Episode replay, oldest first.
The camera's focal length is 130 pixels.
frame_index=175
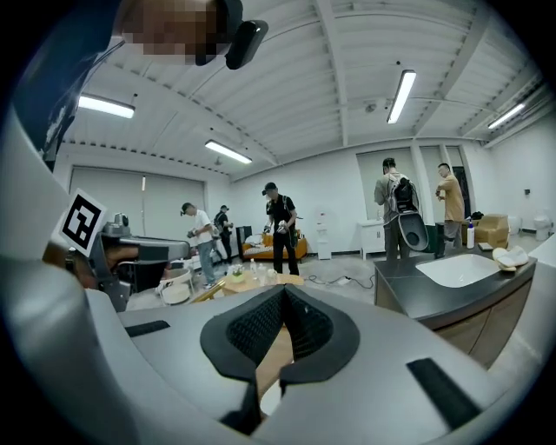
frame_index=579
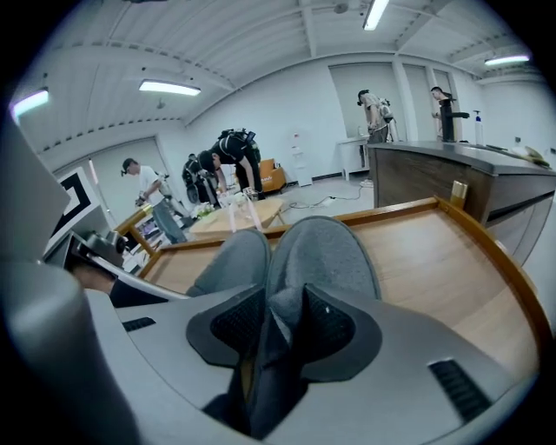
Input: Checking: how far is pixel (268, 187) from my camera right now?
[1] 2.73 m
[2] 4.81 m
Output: [1]
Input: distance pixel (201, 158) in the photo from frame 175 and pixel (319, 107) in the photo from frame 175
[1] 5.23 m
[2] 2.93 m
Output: [2]
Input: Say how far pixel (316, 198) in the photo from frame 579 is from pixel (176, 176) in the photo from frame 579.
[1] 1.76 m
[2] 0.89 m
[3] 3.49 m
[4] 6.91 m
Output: [3]
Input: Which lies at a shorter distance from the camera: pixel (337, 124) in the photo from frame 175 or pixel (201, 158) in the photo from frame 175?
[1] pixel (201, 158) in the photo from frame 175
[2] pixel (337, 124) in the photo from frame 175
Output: [2]
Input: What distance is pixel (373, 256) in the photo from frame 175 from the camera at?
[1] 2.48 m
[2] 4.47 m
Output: [1]
